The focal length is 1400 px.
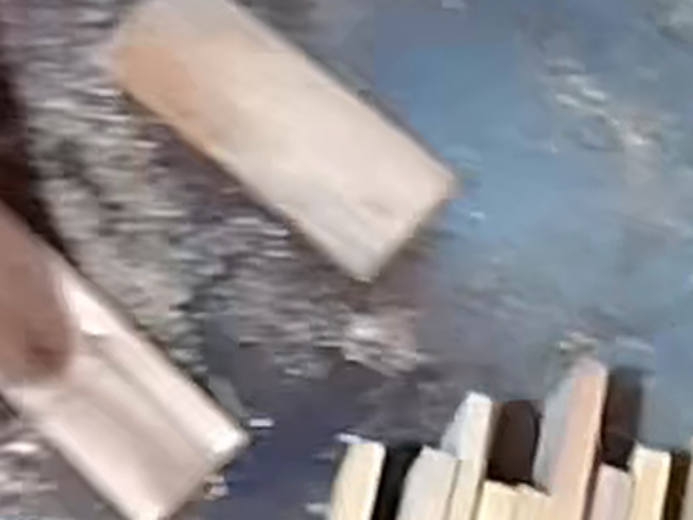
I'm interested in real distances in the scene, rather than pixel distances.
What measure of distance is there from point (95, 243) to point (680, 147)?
0.299 metres

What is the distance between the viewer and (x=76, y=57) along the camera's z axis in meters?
0.727

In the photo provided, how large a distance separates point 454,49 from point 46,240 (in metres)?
0.234

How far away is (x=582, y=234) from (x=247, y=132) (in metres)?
0.175

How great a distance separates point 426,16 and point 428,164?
9.2 centimetres

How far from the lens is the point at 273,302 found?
26.80 inches

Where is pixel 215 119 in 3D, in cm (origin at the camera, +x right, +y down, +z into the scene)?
(-6.7, -7.2, 71.1)

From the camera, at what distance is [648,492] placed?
0.583 meters

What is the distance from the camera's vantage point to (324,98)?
2.335 feet

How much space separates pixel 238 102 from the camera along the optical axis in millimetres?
712

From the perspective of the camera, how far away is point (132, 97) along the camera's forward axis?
72.2 centimetres

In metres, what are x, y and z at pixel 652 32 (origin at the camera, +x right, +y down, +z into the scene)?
(0.160, -0.119, 0.740)

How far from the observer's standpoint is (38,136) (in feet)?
2.341

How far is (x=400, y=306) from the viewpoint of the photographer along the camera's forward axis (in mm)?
676

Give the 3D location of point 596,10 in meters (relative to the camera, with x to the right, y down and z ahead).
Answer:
(0.132, -0.133, 0.747)

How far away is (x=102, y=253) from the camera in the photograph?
2.262 feet
